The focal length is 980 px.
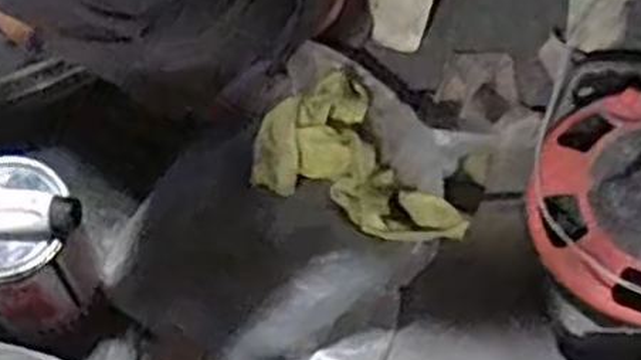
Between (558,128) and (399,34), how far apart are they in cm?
19.3

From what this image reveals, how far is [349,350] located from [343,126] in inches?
7.33

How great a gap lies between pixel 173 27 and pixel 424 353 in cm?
36.5

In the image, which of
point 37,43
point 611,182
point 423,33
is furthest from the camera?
point 423,33

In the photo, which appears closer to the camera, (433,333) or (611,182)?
(611,182)

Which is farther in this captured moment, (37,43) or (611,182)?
(611,182)

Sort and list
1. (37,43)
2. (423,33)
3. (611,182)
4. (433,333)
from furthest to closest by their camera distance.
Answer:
(423,33), (433,333), (611,182), (37,43)

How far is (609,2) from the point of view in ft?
2.791

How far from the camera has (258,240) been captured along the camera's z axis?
79.7cm

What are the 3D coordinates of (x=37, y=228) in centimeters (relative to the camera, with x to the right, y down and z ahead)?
(-20.7, 3.6, 70.7)

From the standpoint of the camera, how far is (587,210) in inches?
29.42

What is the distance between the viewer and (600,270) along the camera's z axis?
738 millimetres

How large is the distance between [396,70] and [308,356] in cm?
31.0

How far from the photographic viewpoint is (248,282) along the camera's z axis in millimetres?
785

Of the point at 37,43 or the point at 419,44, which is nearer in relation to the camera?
the point at 37,43

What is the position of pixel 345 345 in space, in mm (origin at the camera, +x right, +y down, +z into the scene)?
(20, 134, 793)

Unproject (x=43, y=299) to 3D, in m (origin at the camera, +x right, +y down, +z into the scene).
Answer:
(-0.225, 0.097, 0.783)

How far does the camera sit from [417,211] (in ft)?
2.547

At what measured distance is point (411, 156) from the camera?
0.779 m

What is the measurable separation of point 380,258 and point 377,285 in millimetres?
24

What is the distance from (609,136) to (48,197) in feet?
1.428

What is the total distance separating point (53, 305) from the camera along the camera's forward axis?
783 mm

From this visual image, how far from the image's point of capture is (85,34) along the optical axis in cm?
54.6
